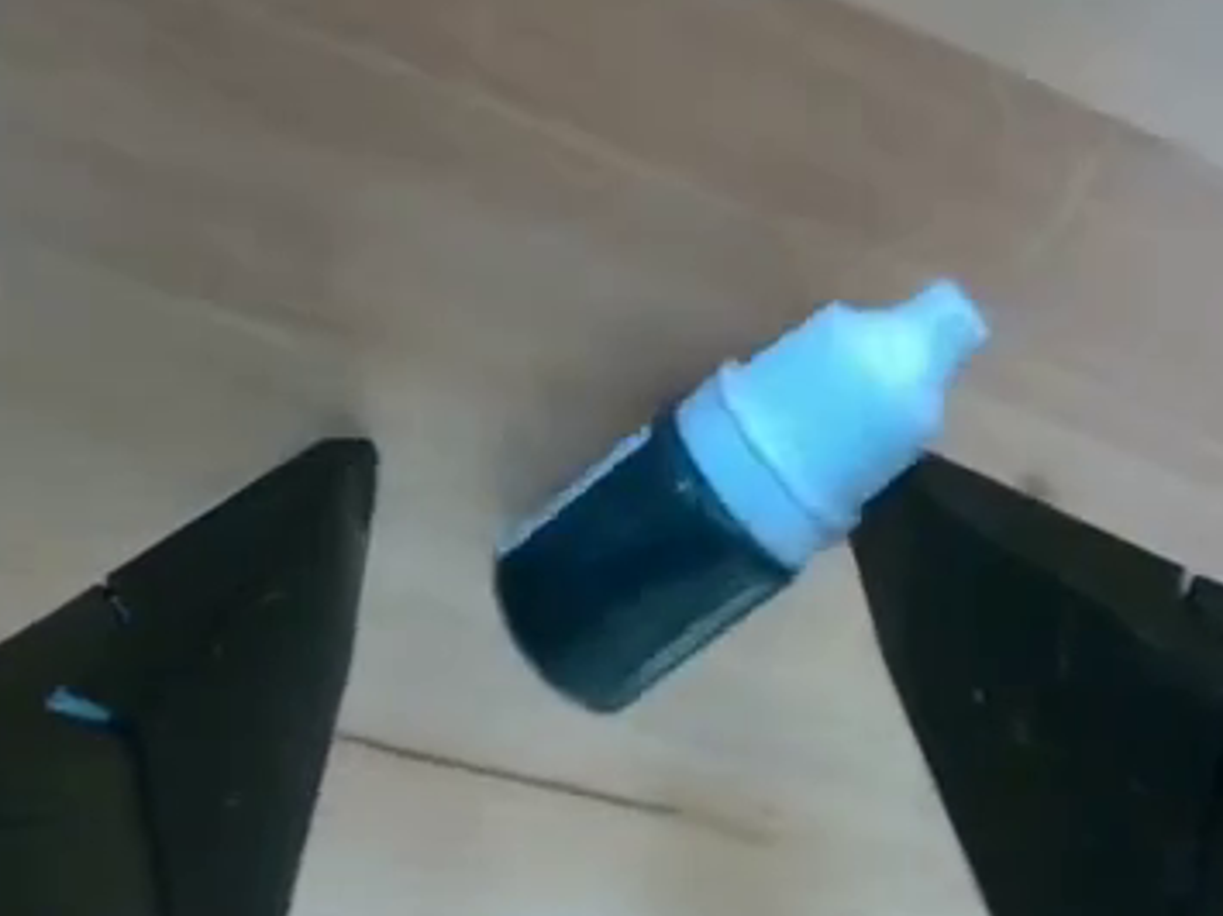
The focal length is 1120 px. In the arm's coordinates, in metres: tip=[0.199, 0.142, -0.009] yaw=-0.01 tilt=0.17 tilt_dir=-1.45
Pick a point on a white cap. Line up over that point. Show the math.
White cap: at (811, 421)
Where the gripper would land: (635, 505)
Offset right in the picture ~ 0.014 m
Offset up in the picture ~ 0.014 m
Picture right, in the arm's axes = (cos(yaw), sin(yaw)) = (cos(-0.01), sin(-0.01)) = (1.000, -0.010)
Picture up, in the arm's axes = (-sin(yaw), cos(yaw)) = (0.010, 1.000)
Move = offset right * picture right + offset up * picture up = 0.014 * (1.000, -0.010) + 0.014 * (0.010, 1.000) = (0.014, 0.014) m
New position = tip + move = (0.199, 0.142) + (0.014, 0.014) = (0.213, 0.156) m
Distance to move = sqrt(0.014**2 + 0.014**2) = 0.01980 m
Lined up before the move (within 0.02 m)? 0.01980 < 0.02, so yes
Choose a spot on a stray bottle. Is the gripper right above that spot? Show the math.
Stray bottle: at (732, 487)
Where the gripper would land: (635, 505)
Offset right in the picture ~ 0.007 m
Offset up in the picture ~ 0.009 m
Picture right, in the arm's axes = (cos(yaw), sin(yaw)) = (cos(-0.01), sin(-0.01)) = (1.000, -0.010)
Picture up, in the arm's axes = (-sin(yaw), cos(yaw)) = (0.010, 1.000)
Move = offset right * picture right + offset up * picture up = 0.007 * (1.000, -0.010) + 0.009 * (0.010, 1.000) = (0.007, 0.009) m
New position = tip + move = (0.199, 0.142) + (0.007, 0.009) = (0.206, 0.151) m
Distance to move = sqrt(0.007**2 + 0.009**2) = 0.011 m
Lined up (within 0.02 m)? 0.011 < 0.02, so yes
